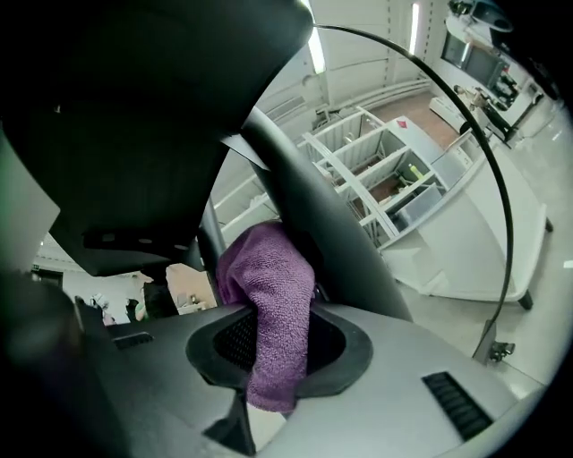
Is it more than 0.78 meters from the camera to the point at (360, 149)? Return a boolean. Answer: true
depth from camera for the point at (285, 201)
(Unit: m) Round it. Answer: 0.1
Say how far the point at (176, 171) is from the point at (323, 149). (Unit: m) Round it. Answer: 1.8
Tell which is farther away: the point at (323, 149) or the point at (299, 124). Answer: point at (299, 124)
